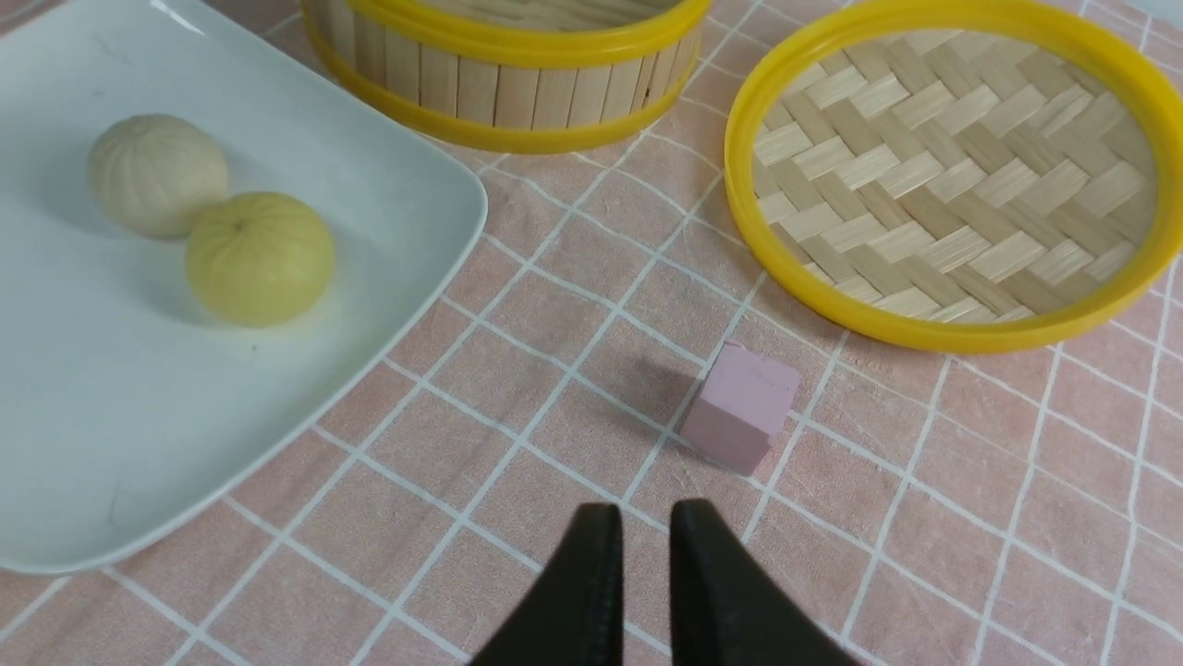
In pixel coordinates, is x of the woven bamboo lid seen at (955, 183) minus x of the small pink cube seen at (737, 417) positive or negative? positive
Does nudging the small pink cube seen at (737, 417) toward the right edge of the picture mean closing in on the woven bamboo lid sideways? yes
